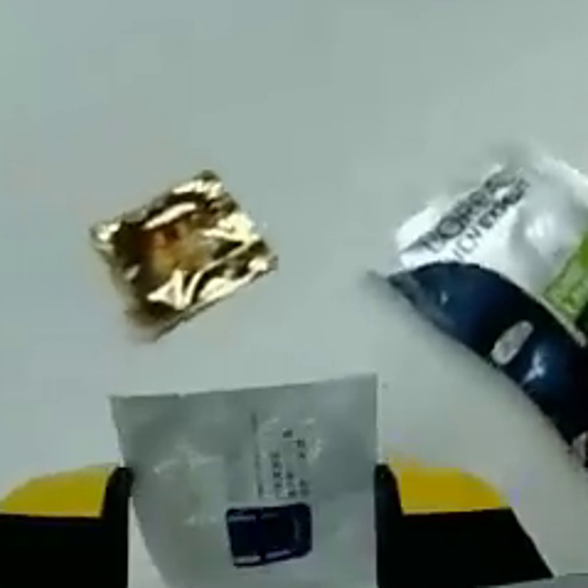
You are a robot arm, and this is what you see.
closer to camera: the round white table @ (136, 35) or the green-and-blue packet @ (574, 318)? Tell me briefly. The green-and-blue packet is closest.
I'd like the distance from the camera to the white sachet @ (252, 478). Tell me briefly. Approximately 12.3cm.
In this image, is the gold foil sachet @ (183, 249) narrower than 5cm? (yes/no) No
